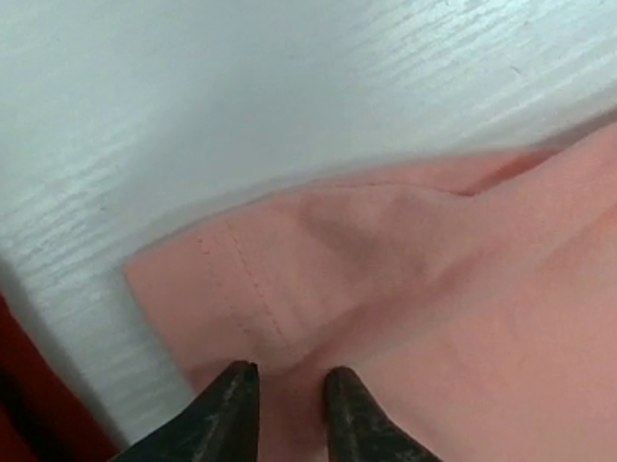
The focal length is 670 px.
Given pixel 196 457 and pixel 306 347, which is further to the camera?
pixel 306 347

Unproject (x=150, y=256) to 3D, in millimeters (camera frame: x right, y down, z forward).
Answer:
(-34, 6, 146)

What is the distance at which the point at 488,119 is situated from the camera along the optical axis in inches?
5.96

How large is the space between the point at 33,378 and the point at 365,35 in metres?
0.100

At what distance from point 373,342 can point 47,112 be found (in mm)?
84

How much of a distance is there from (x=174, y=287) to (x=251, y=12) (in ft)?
0.195

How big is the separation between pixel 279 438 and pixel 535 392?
0.061 m

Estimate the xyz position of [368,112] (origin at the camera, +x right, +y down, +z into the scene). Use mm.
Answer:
(13, -25, 148)

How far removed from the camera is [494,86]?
0.150 meters

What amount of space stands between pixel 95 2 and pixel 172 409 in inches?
3.49

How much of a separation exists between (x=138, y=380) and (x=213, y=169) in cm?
5.1

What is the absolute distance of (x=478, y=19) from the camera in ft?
0.483

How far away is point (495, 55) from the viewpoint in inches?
5.87

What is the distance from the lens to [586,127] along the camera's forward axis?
15.4 cm

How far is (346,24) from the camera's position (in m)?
0.144

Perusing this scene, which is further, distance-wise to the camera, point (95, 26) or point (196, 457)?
point (95, 26)

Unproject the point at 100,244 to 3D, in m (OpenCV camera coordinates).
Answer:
(-0.045, 0.003, 0.146)

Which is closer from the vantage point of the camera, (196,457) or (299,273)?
(196,457)

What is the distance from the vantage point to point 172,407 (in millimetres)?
154

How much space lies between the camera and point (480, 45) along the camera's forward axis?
148 millimetres

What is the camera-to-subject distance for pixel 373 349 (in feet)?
0.484
